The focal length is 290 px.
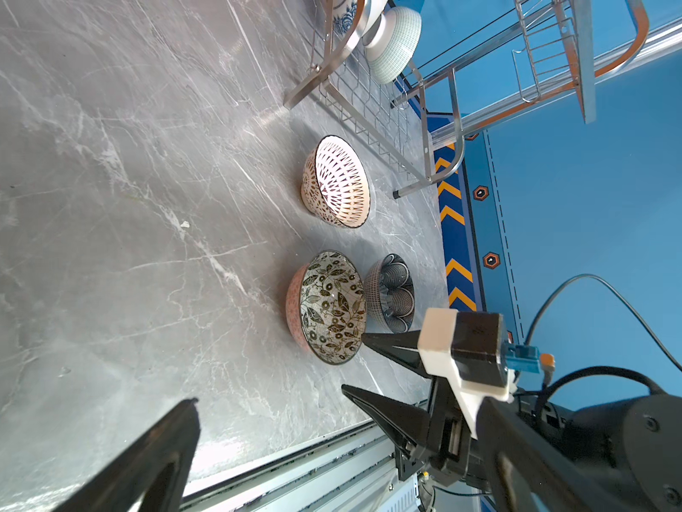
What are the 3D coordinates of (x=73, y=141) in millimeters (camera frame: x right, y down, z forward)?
(-189, -76, 200)

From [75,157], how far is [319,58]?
0.39 meters

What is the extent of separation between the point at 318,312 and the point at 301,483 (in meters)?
0.17

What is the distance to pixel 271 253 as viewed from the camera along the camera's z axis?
1.056ft

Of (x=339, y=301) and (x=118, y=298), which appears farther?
(x=339, y=301)

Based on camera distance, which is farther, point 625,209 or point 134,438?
point 625,209

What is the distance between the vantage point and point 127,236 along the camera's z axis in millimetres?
216

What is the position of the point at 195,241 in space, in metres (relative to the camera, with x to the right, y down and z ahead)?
(-0.130, -0.013, 0.257)

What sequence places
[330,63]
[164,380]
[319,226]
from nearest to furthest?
[164,380] → [330,63] → [319,226]

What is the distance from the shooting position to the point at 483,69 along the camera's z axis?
29.44 inches

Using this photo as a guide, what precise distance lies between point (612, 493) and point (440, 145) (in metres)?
0.94

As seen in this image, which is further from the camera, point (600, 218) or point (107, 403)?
point (600, 218)

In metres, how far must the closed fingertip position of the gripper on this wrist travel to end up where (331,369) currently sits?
0.28

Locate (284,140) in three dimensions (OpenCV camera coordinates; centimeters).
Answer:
(-7.3, -14.1, 37.0)

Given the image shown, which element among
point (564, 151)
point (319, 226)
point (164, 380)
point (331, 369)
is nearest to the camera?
point (164, 380)

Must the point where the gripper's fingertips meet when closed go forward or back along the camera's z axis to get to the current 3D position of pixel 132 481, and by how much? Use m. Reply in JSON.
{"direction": "back", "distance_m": 0.033}

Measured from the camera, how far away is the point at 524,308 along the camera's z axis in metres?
0.73

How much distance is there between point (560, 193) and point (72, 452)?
0.95 metres

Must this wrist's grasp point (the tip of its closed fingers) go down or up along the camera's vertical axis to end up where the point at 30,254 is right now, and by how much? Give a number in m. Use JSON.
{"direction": "up", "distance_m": 0.050}

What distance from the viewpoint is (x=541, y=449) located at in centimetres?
7.3

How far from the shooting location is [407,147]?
0.72 meters

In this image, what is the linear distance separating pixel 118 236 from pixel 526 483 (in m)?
0.26

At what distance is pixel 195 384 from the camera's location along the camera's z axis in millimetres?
237

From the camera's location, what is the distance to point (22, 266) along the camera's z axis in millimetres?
172

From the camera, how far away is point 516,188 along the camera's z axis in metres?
0.80

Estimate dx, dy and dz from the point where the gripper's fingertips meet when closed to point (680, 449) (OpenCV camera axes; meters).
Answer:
(0.170, 0.041, 0.049)

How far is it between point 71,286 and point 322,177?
285mm
